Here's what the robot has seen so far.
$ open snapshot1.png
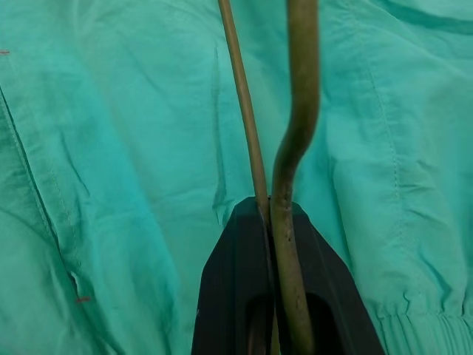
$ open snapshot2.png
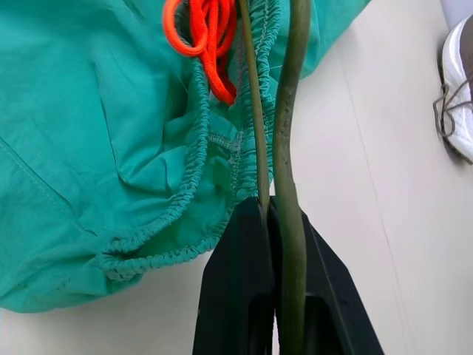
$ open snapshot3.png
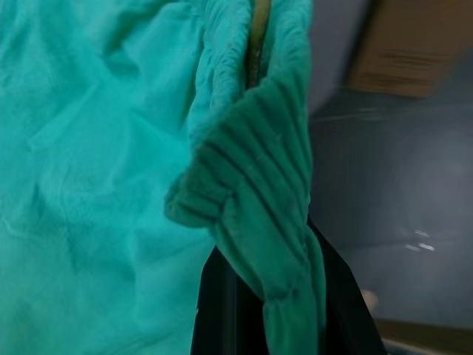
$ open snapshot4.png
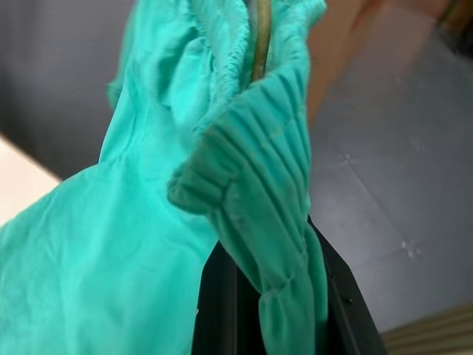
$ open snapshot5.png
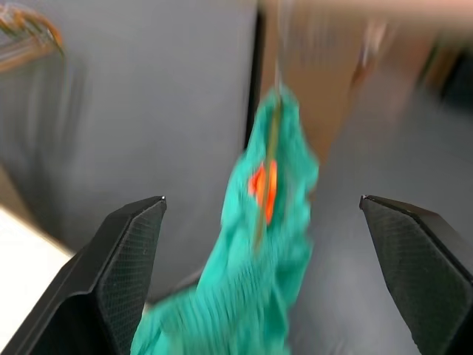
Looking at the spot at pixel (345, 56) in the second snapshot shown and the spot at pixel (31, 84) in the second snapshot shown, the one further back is the spot at pixel (345, 56) in the second snapshot shown.
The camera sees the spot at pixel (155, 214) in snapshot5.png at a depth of 9.7 cm.
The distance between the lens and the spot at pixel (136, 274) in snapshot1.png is 13.4 cm.
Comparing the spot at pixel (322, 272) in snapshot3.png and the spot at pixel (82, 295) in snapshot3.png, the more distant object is the spot at pixel (82, 295) in snapshot3.png.
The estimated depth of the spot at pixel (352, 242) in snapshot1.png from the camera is 12.4 cm.
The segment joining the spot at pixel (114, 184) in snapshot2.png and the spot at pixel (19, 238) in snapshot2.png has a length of 5.0 cm.
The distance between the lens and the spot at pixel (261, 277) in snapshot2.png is 6.1 cm.
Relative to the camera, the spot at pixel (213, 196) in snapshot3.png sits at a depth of 6.0 cm.
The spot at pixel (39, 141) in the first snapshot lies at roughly 14.0 cm from the camera.
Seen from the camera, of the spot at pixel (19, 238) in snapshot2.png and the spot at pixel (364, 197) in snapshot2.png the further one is the spot at pixel (364, 197) in snapshot2.png.
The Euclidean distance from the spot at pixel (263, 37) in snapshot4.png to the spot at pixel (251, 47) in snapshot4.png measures 0.5 cm.
